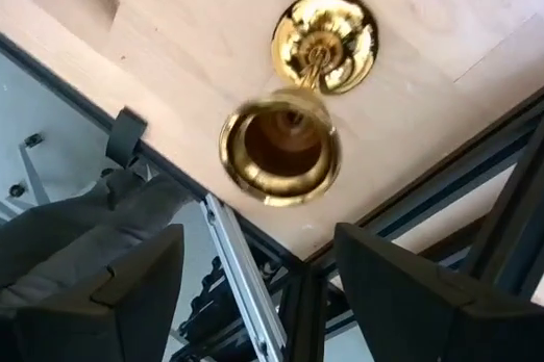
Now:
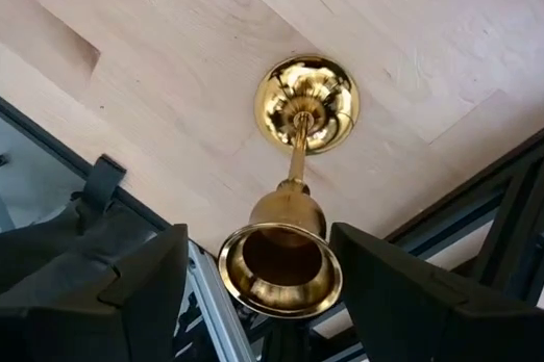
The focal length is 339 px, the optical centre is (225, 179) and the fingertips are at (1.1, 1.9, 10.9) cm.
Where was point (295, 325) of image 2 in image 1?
[314, 277]
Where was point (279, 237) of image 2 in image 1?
[284, 141]
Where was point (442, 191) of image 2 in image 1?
[470, 132]
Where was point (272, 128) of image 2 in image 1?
[288, 70]
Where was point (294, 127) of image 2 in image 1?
[310, 66]
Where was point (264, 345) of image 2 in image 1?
[282, 297]
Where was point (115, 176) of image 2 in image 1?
[136, 129]
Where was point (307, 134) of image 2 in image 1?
[323, 71]
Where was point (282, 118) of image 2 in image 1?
[300, 60]
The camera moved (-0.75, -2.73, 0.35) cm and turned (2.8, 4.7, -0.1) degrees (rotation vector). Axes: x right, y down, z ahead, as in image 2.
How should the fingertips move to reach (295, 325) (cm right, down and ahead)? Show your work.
Match in image 1: (314, 277)
Lens distortion: small
Corrected for the turn = (314, 277) rotated by (-2.8, -4.7, 0.1) degrees = (286, 293)
Parallax in y = 293 − 325 = -32 px
Pixels from centre = 293 − 179 = 114 px
Depth = (focal length × move down − pixels from centre × move ahead) ÷ parallax = (339 × (-2.73) − 114 × 0.35) ÷ (-32) = (-925.47 − 39.9) ÷ (-32) = -965.37 ÷ (-32) = 30.2 cm
Right of the camera = (x − centre x) × depth ÷ focal length = (295 − 225) × 30.2 ÷ 339 = 6.2 cm
Down from the camera = (y − centre y) × depth ÷ focal length = (325 − 179) × 30.2 ÷ 339 = 13.0 cm
Offset = (right, down, depth) − fingertips = (6.2, 13.0, 30.2) − (1.1, 1.9, 10.9) = (5.1, 11.1, 19.3) cm
Between the fingers? no
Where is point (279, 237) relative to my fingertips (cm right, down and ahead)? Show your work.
Match in image 1: (284, 141)
Lens distortion: small
Corrected for the turn = (284, 141) rotated by (-2.8, -4.7, 0.1) degrees = (256, 158)
Parallax in y = 158 − 237 = -79 px
Pixels from centre = 158 − 179 = -21 px
Depth = (focal length × move down − pixels from centre × move ahead) ÷ parallax = (339 × (-2.73) − (-21) × 0.35) ÷ (-79) = (-925.47 − (-7.35)) ÷ (-79) = -918.12 ÷ (-79) = 11.6 cm
Right of the camera = (x − centre x) × depth ÷ focal length = (279 − 225) × 11.6 ÷ 339 = 1.8 cm
Down from the camera = (y − centre y) × depth ÷ focal length = (237 − 179) × 11.6 ÷ 339 = 2.0 cm
Offset = (right, down, depth) − fingertips = (1.8, 2.0, 11.6) − (1.1, 1.9, 10.9) = (0.7, 0.1, 0.7) cm
Between the fingers? maybe
